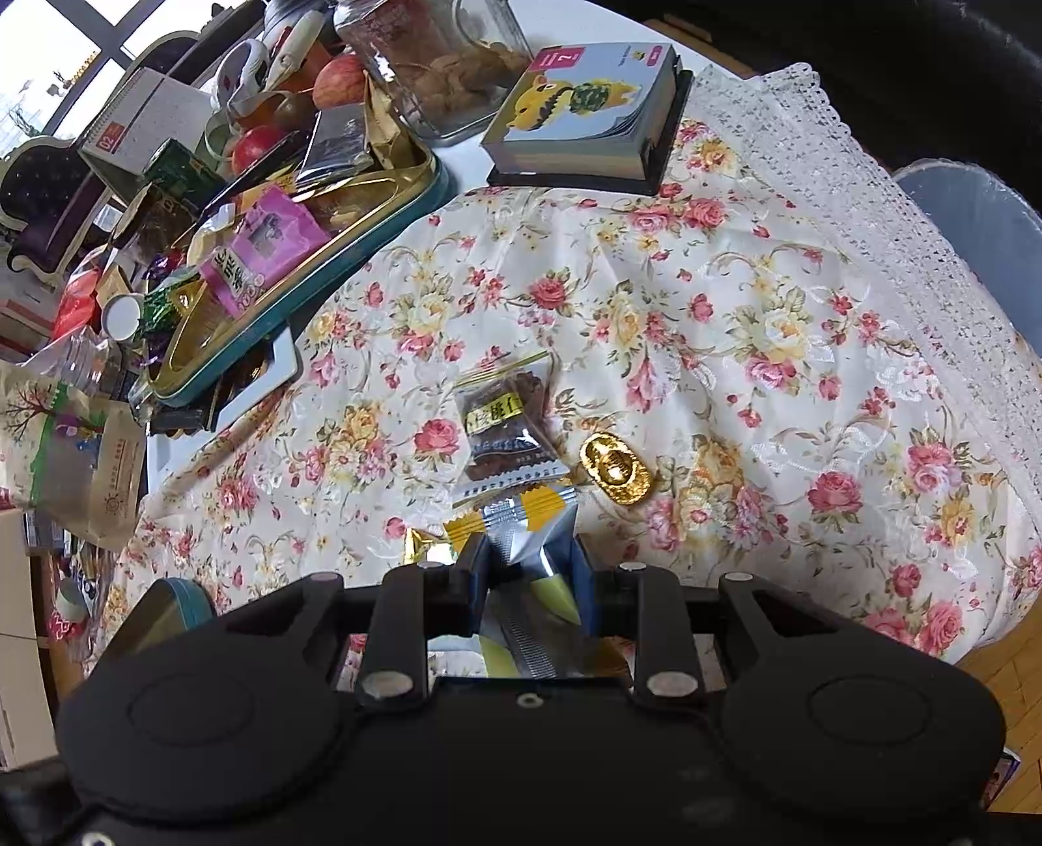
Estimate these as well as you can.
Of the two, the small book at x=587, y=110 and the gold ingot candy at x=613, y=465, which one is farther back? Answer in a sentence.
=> Ranking the small book at x=587, y=110 and the gold ingot candy at x=613, y=465 by depth, the farther comes out as the small book.
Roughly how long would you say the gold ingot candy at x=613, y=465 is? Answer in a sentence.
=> The physical length of the gold ingot candy at x=613, y=465 comes to roughly 0.038 m.
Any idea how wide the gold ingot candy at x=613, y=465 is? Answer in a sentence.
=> The breadth of the gold ingot candy at x=613, y=465 is about 0.022 m.
